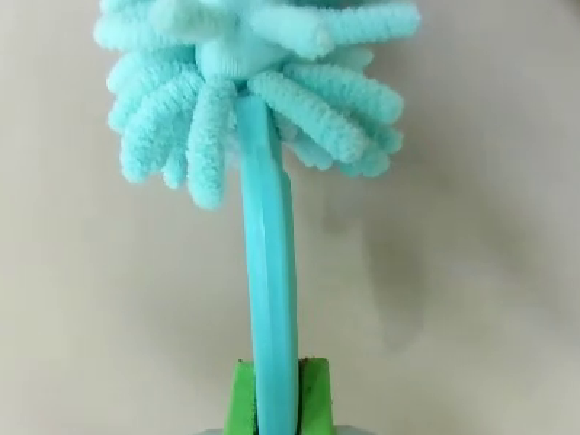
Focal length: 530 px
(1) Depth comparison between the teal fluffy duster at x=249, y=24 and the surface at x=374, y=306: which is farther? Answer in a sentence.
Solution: Out of the teal fluffy duster at x=249, y=24 and the surface at x=374, y=306, the one further from the camera is the surface at x=374, y=306.
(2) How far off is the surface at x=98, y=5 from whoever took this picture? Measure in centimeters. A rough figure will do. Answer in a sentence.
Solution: In camera coordinates, the surface at x=98, y=5 has a depth of 20 centimeters.
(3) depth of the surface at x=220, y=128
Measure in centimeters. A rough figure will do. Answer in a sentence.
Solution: The distance from the camera to the surface at x=220, y=128 is 10 centimeters.
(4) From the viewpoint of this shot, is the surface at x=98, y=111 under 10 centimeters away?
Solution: nope
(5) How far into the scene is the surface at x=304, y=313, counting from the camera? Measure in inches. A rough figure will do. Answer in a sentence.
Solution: Measured from the camera, the surface at x=304, y=313 is 8 inches away.
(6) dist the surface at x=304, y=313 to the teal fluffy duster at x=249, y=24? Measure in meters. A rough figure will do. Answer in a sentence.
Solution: distance from the surface at x=304, y=313 to the teal fluffy duster at x=249, y=24 is roughly 0.14 meters
